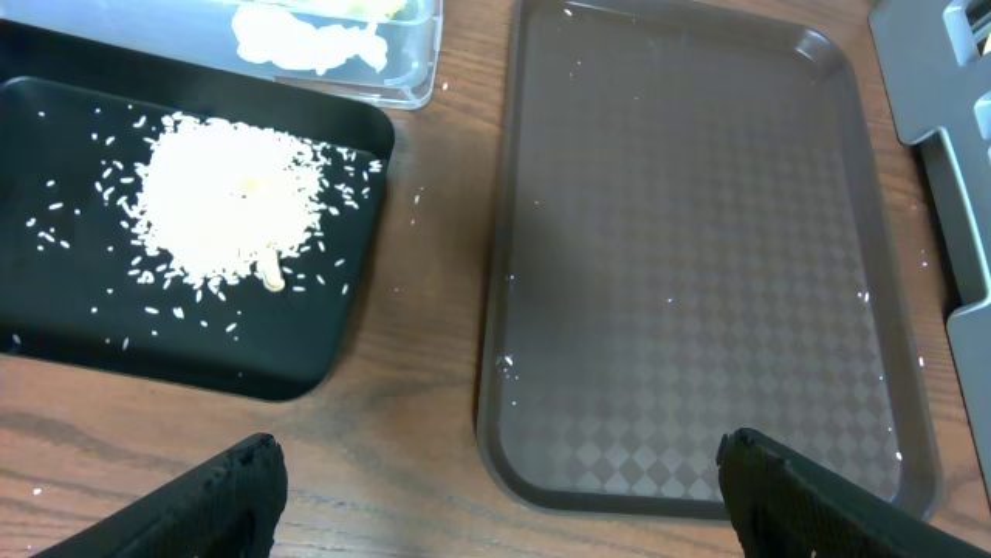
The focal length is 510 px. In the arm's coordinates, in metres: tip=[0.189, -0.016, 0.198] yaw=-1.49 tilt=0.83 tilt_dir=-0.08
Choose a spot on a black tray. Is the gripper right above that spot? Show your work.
Black tray: at (700, 318)
Where the gripper would land: (434, 465)
Error right in the image: about 0.174 m
Error up in the image: about 0.095 m
Image right, in the arm's axes = (cos(yaw), sin(yaw)) = (cos(-1.49), sin(-1.49)) = (0.081, -0.997)
Image up, in the arm's axes = (-sin(yaw), cos(yaw)) = (0.997, 0.081)
Move = error right * image right + error up * image up = 0.174 * (0.081, -0.997) + 0.095 * (0.997, 0.081) = (0.109, -0.166) m
New position = tip + move = (0.189, -0.016) + (0.109, -0.166) = (0.298, -0.182) m
Distance to move = sqrt(0.109^2 + (-0.166)^2) = 0.199 m
Lined up (within 0.02 m)? 0.199 >= 0.02, so no
